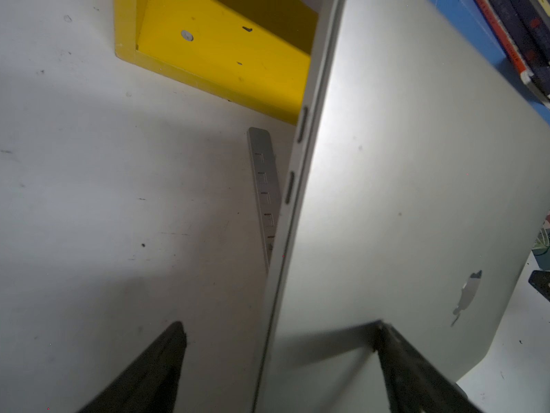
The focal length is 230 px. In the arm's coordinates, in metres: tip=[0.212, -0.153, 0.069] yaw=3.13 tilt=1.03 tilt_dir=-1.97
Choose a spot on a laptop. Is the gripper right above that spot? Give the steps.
Laptop: at (428, 162)
Spot straight below the gripper: (283, 332)
Offset right in the picture ≈ 0.025 m
Offset up in the picture ≈ 0.052 m
Picture right, in the arm's axes = (cos(yaw), sin(yaw)) = (cos(3.13), sin(3.13)) = (-1.000, 0.012)
Picture up, in the arm's axes = (-sin(yaw), cos(yaw)) = (-0.012, -1.000)
Move = offset right × picture right + offset up × picture up = 0.025 × (-1.000, 0.012) + 0.052 × (-0.012, -1.000) = (-0.026, -0.052) m
Target = tip + move = (0.212, -0.153) + (-0.026, -0.052) = (0.186, -0.205) m
Length of the move = √((-0.026)² + (-0.052)²) = 0.058 m
Lined up (within 0.02 m)? 0.058 ≥ 0.02, so no
